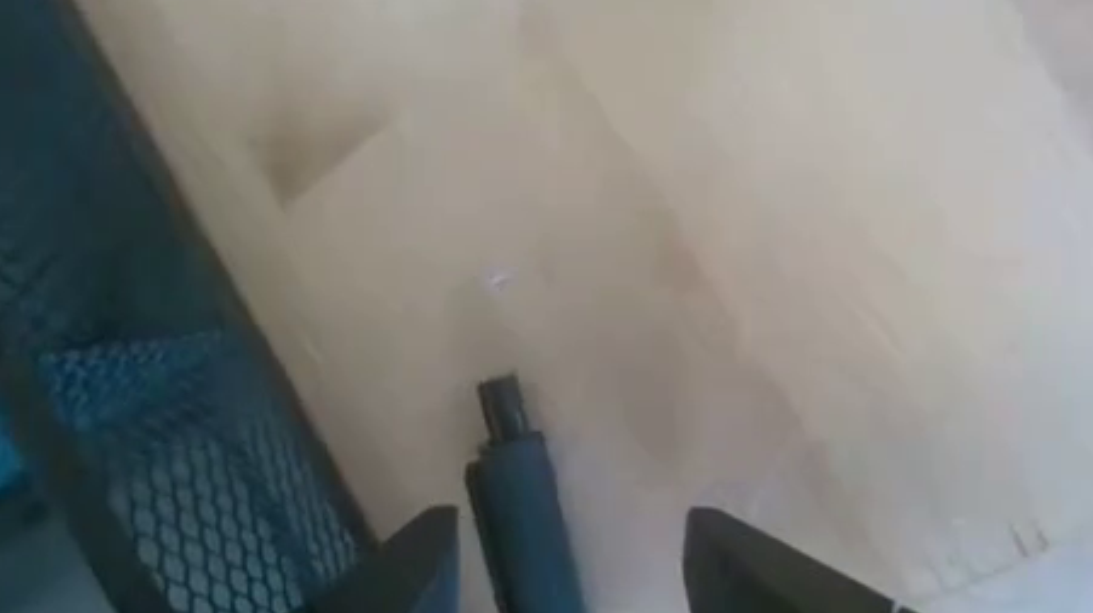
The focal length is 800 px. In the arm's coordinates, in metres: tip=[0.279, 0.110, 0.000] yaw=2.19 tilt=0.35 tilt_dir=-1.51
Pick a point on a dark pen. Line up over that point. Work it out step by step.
Dark pen: at (544, 611)
Where the gripper would land: (613, 527)
Gap right in the picture ≈ -0.008 m
Gap up in the picture ≈ -0.011 m
Picture right, in the arm's axes = (cos(yaw), sin(yaw)) = (cos(2.19), sin(2.19)) = (-0.580, 0.814)
Picture up, in the arm's axes = (-sin(yaw), cos(yaw)) = (-0.814, -0.580)
Move = gap right × picture right + gap up × picture up = -0.008 × (-0.580, 0.814) + (-0.011) × (-0.814, -0.580) = (0.014, 0.000) m
Target = tip + move = (0.279, 0.110) + (0.014, 0.000) = (0.293, 0.110) m
Distance to move = √(0.014² + 0.000²) = 0.014 m
Lined up already (within 0.02 m)? 0.014 < 0.02, so yes
